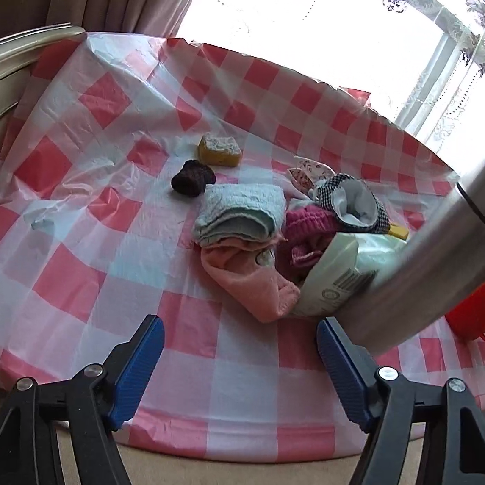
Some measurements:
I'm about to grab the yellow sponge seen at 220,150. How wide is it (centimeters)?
roughly 7.2 centimeters
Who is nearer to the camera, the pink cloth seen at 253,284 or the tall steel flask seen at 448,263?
the tall steel flask
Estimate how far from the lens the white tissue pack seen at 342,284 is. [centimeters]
roughly 20.1 centimeters
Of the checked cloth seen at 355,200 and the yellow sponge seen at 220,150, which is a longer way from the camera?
the yellow sponge
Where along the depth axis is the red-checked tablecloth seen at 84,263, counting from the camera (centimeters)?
roughly 21.3 centimeters
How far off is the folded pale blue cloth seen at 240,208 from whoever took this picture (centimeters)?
roughly 23.6 centimeters
